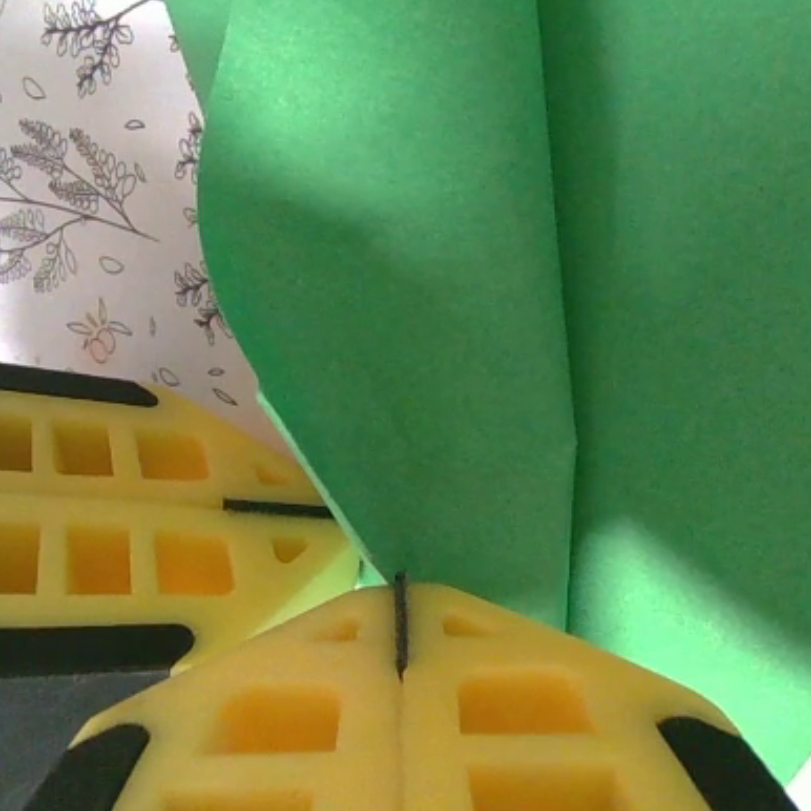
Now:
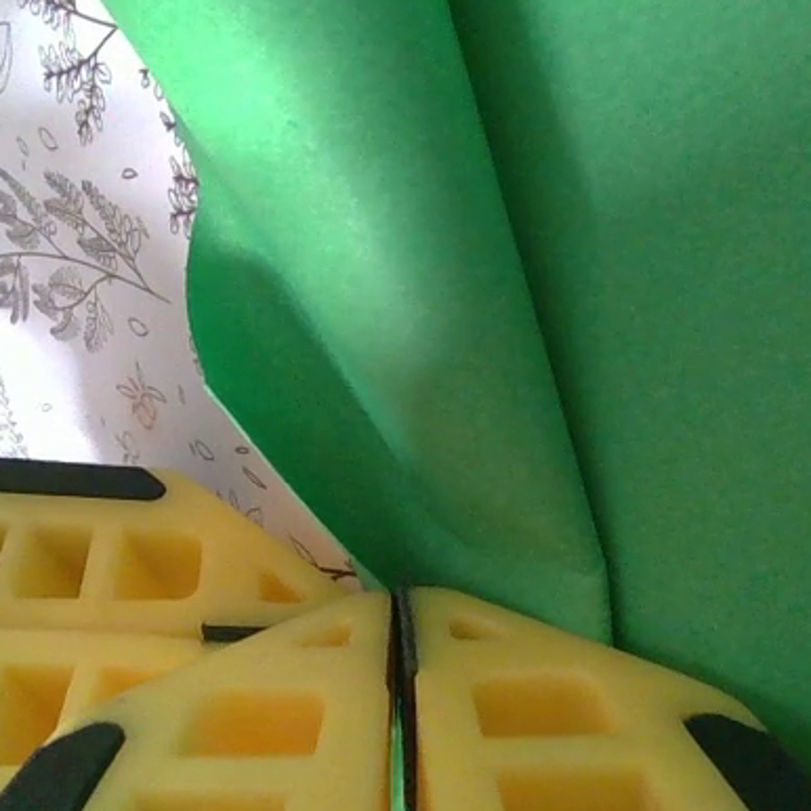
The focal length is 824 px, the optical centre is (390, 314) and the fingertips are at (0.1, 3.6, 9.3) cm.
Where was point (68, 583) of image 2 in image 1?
[97, 463]
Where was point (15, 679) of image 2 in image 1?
[83, 535]
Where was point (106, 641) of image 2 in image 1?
[149, 509]
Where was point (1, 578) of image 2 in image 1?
[39, 458]
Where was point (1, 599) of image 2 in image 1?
[46, 474]
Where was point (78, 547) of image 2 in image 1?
[98, 438]
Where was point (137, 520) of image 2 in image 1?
[142, 421]
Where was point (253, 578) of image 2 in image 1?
[251, 469]
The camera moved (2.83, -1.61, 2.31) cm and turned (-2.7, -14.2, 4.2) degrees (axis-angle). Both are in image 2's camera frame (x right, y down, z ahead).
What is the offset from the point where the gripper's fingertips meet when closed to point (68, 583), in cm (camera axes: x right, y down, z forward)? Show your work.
Same point in image 1: (97, 463)
Lens distortion: small
Corrected for the turn = (97, 463) rotated by (2.7, 14.2, -4.2) degrees = (323, 429)
Shift in x = 323 - 68 = 255 px
Pixels from centre = 323 - 390 = -67 px
Depth = (focal length * move right - pixels from centre * move ahead) / shift = (824 * 2.83 - (-67) * 2.31) / 255 = (2331.92 - (-154.77)) / 255 = 2486.69 / 255 = 9.8 cm
Right of the camera = (x - centre x) * depth / focal length = (68 - 390) * 9.8 / 824 = -3.8 cm
Down from the camera = (y - centre y) * depth / focal length = (583 - 314) * 9.8 / 824 = 3.2 cm
Offset = (right, down, depth) - fingertips = (-3.8, 3.2, 9.8) - (0.1, 3.6, 9.3) = (-3.9, -0.4, 0.5) cm
If I closed now, would that point be between the fingertips? maybe
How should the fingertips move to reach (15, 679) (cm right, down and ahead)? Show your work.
Same point in image 1: (83, 535)
Lens distortion: small
Corrected for the turn = (83, 535) rotated by (2.7, 14.2, -4.2) degrees = (316, 496)
Shift in x = 316 - 15 = 301 px
Pixels from centre = 316 - 390 = -74 px
Depth = (focal length * move right - pixels from centre * move ahead) / shift = (824 * 2.83 - (-74) * 2.31) / 301 = (2331.92 - (-170.94)) / 301 = 2502.86 / 301 = 8.3 cm
Right of the camera = (x - centre x) * depth / focal length = (15 - 390) * 8.3 / 824 = -3.8 cm
Down from the camera = (y - centre y) * depth / focal length = (679 - 314) * 8.3 / 824 = 3.7 cm
Offset = (right, down, depth) - fingertips = (-3.8, 3.7, 8.3) - (0.1, 3.6, 9.3) = (-3.9, 0.1, -1.0) cm
If I closed now, would that point be between the fingertips? maybe
